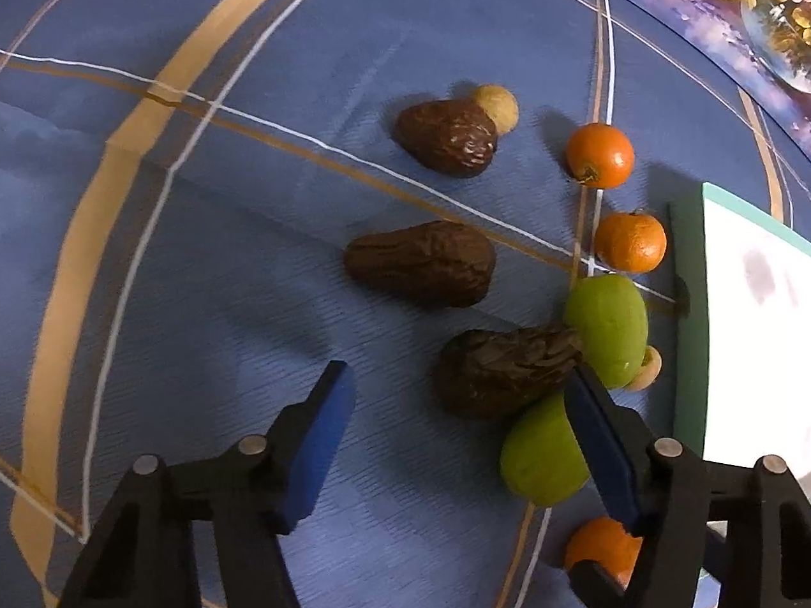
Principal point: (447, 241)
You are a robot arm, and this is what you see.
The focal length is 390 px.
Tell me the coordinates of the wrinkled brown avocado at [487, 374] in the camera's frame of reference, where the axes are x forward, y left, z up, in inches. (5.1, -0.4, -1.5)
